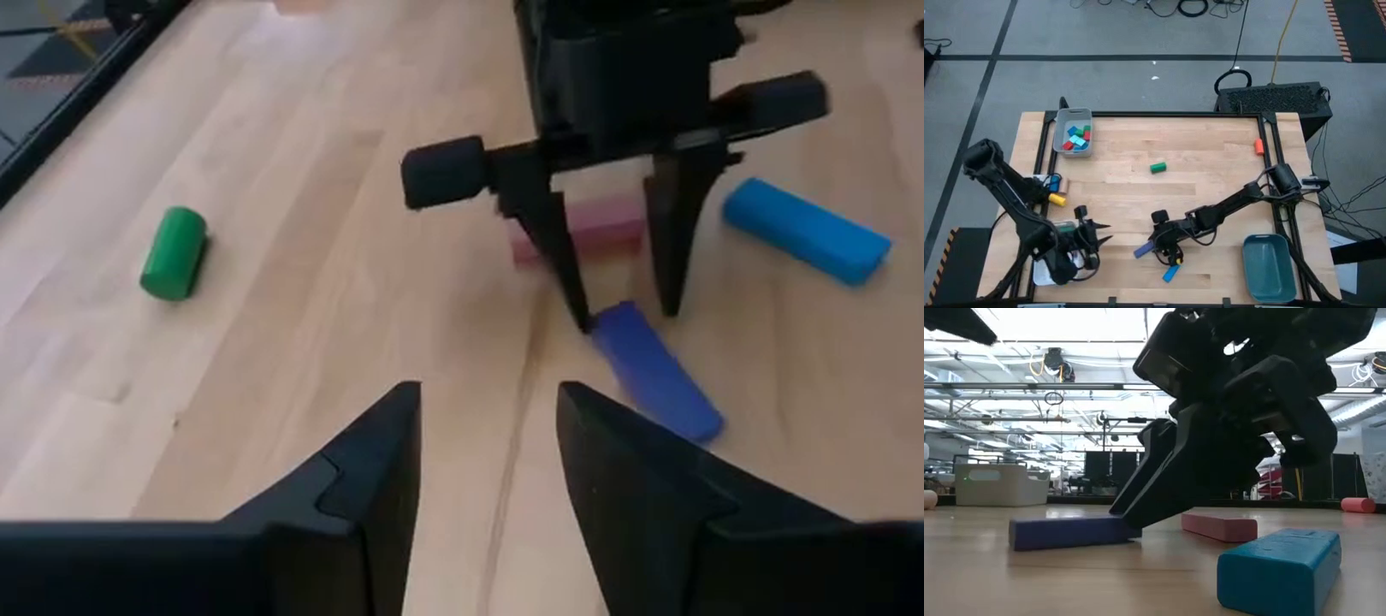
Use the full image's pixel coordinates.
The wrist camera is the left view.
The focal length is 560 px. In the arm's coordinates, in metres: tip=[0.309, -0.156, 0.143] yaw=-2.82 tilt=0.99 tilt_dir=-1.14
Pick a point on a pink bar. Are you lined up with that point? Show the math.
Pink bar: pixel (603, 222)
Spot straight below the gripper: (516, 574)
Gap right in the image: about 0.065 m
Gap up in the image: about 0.179 m
Image right, in the arm's axes = (cos(yaw), sin(yaw)) = (cos(-2.82), sin(-2.82)) = (-0.949, -0.316)
Image up, in the arm's axes = (-sin(yaw), cos(yaw)) = (0.316, -0.949)
Move = gap right * image right + gap up * image up = 0.065 * (-0.949, -0.316) + 0.179 * (0.316, -0.949) = (-0.005, -0.190) m
New position = tip + move = (0.309, -0.156) + (-0.005, -0.190) = (0.304, -0.346) m
Length of the move = sqrt((-0.005)^2 + (-0.190)^2) = 0.190 m
Lined up (within 0.02 m)? 0.190 >= 0.02, so no
